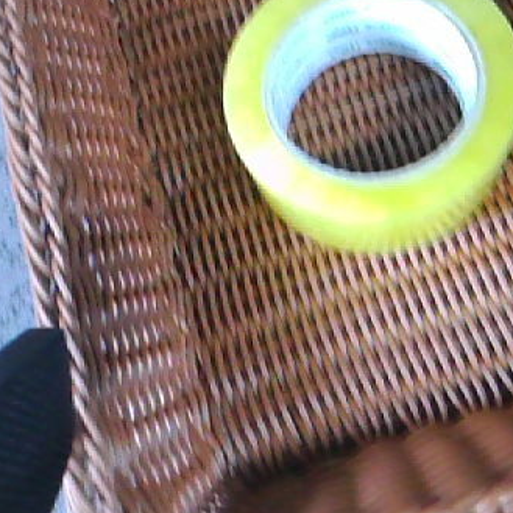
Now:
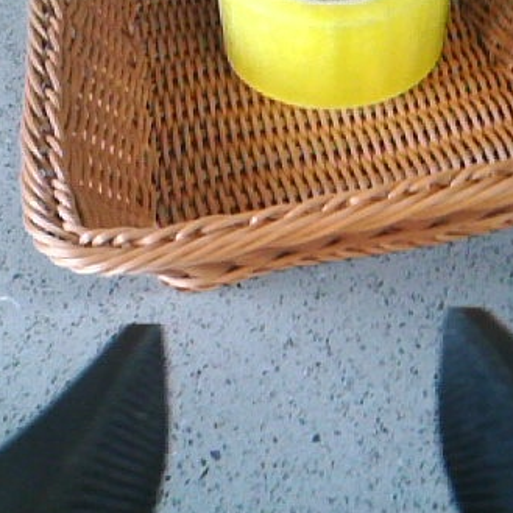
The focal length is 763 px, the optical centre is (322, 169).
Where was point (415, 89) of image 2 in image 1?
[478, 210]
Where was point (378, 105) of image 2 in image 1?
[435, 237]
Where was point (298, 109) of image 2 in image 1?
[345, 253]
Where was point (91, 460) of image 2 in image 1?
on the gripper
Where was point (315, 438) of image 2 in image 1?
out of view
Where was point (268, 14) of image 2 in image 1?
[305, 200]
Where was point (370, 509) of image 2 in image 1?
out of view
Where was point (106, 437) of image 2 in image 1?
on the gripper
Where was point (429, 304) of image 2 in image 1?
out of view
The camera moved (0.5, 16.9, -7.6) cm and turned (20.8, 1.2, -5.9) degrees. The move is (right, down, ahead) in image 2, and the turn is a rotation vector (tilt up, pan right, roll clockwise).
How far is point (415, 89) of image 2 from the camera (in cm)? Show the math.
Match in image 1: (478, 210)
Lens distortion: small
With the camera's turn undone = (478, 210) rotated by (-20.8, -1.2, 5.9) degrees = (455, 523)
Shift in y = 523 - 89 = 434 px
Pixels from centre = 523 - 169 = 354 px
Depth = (focal length * move down - pixels from centre * move ahead) / shift = (763 * 16.9 - 354 * (-7.6)) / 434 = (12894.7 - (-2690.4)) / 434 = 15585.1 / 434 = 35.9 cm
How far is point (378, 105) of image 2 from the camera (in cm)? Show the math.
Match in image 1: (435, 237)
Lens distortion: small
With the camera's turn undone = (435, 237) rotated by (-20.8, -1.2, 5.9) degrees = (406, 551)
Shift in y = 551 - 105 = 446 px
Pixels from centre = 551 - 169 = 382 px
Depth = (focal length * move down - pixels from centre * move ahead) / shift = (763 * 16.9 - 382 * (-7.6)) / 446 = (12894.7 - (-2903.2)) / 446 = 15797.9 / 446 = 35.4 cm
